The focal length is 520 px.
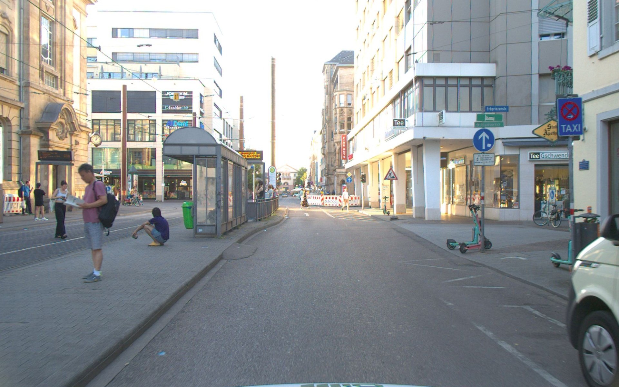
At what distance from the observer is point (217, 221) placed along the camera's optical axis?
48.8 feet

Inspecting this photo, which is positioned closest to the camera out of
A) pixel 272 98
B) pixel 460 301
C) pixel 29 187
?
pixel 460 301

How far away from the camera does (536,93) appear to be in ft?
87.9

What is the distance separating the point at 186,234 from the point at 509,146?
18.5m

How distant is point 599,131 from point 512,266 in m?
4.23

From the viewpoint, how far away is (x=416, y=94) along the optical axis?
2898 cm

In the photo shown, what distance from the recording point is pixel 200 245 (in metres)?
12.7

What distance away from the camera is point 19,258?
11.1 metres

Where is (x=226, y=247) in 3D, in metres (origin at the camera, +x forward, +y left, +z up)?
(12.70, 2.14, -1.32)

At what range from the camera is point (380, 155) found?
41137 millimetres

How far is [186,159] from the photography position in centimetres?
1750

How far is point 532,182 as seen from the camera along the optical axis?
105ft

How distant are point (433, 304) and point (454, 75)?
74.5 feet

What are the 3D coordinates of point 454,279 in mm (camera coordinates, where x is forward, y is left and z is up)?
(9590, -2579, -1557)

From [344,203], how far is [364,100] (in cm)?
1065

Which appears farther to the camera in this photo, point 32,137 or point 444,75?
point 32,137

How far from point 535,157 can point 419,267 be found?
18.4 m

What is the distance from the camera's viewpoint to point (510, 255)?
12799 millimetres

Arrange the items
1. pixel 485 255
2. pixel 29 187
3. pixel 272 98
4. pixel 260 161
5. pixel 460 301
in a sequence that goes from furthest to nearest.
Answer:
pixel 272 98 → pixel 29 187 → pixel 260 161 → pixel 485 255 → pixel 460 301

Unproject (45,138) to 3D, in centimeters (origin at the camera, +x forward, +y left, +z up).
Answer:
(3302, 1708, 316)

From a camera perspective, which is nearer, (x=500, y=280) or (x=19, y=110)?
(x=500, y=280)

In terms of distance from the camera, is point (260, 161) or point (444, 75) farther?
point (444, 75)

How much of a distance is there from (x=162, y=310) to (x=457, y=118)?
24.2 m
